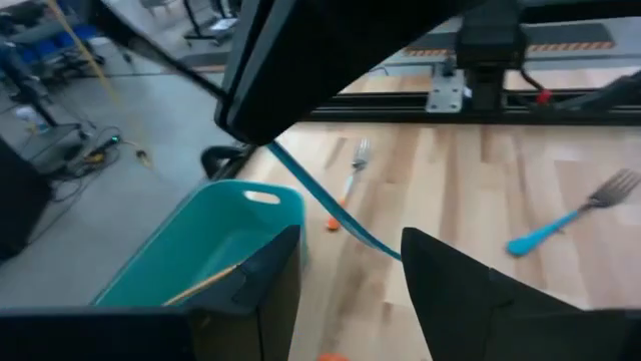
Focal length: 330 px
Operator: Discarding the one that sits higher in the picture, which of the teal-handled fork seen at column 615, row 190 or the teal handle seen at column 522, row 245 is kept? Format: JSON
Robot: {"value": "the teal handle"}
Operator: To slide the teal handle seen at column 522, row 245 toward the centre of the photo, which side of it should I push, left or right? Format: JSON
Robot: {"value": "right"}
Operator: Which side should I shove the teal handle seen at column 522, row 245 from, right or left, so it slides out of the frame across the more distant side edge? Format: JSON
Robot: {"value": "right"}
